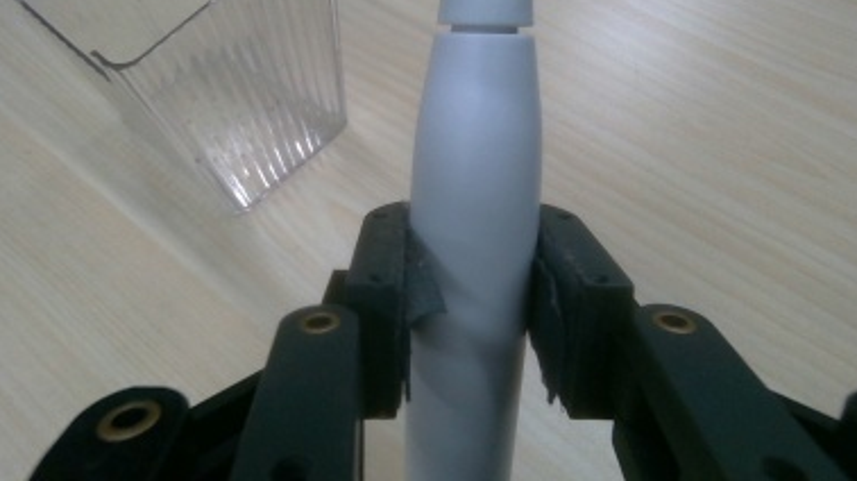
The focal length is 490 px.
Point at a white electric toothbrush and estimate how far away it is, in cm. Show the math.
Position in the image: (477, 171)
Endpoints: (411, 207), (538, 210)
Size in pixels = sqrt((538 - 411)^2 + (210 - 207)^2) = 127 px
Physical size ≈ 2.3 cm
Distance from the camera = focal length * physical size / size in pixels = 490 * 2.3 / 127 = 8.9 cm
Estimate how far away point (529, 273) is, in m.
0.09
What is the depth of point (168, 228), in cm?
23.5
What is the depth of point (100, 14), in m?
0.23
